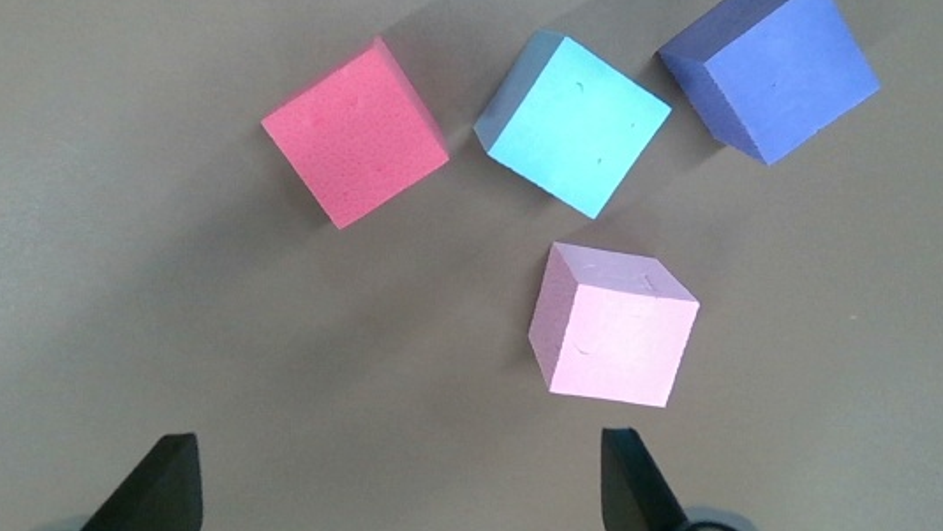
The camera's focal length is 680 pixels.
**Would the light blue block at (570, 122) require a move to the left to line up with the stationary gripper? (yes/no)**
Yes

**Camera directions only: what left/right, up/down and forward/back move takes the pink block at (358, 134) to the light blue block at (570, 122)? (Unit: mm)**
Right: 92 mm, up: 6 mm, forward: 5 mm

